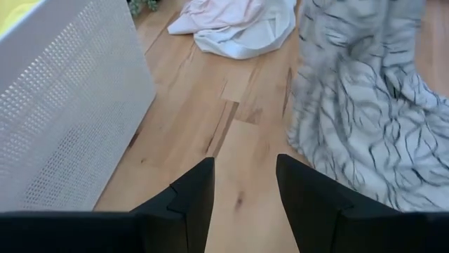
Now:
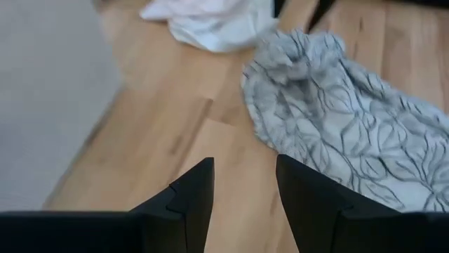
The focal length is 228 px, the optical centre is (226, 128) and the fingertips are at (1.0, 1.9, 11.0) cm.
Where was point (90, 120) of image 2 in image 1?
[132, 125]
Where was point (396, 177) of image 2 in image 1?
[431, 184]
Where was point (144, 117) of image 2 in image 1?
[177, 121]
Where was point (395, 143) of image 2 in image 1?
[425, 150]
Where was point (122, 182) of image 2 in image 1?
[161, 179]
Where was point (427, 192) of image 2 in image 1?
out of view
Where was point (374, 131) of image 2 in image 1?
[402, 141]
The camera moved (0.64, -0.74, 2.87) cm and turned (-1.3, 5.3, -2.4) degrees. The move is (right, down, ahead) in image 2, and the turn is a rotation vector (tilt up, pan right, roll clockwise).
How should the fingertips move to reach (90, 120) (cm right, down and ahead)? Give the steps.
Same point in image 1: (132, 125)
Lens distortion: small
With the camera's turn undone = (132, 125) rotated by (1.3, -5.3, 2.4) degrees = (107, 115)
Shift in x = 107 - 90 = 17 px
Pixels from centre = 107 - 226 = -119 px
Depth = (focal length * move right - pixels from centre * move ahead) / shift = (228 * 0.64 - (-119) * 2.87) / 17 = (145.92 - (-341.53)) / 17 = 487.45 / 17 = 28.7 cm
Right of the camera = (x - centre x) * depth / focal length = (90 - 226) * 28.7 / 228 = -17.1 cm
Down from the camera = (y - centre y) * depth / focal length = (120 - 128) * 28.7 / 228 = -1.0 cm
From the fingertips = (right, down, depth) - fingertips = (-17.1, -1.0, 28.7) - (1.0, 1.9, 11.0) = (-18.1, -2.9, 17.7) cm
Between the fingers? no
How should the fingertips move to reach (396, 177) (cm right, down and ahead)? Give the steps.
Same point in image 1: (431, 184)
Lens distortion: small
With the camera's turn undone = (431, 184) rotated by (1.3, -5.3, 2.4) degrees = (393, 182)
Shift in y = 182 - 177 = 5 px, too small to triangulate
Depth ~ 22.7 cm
Right of the camera ~ 17.2 cm
Down from the camera ~ 4.9 cm
From the fingertips = (right, down, depth) - fingertips = (17.2, 4.9, 22.7) - (1.0, 1.9, 11.0) = (16.2, 3.0, 11.7) cm
Between the fingers? no
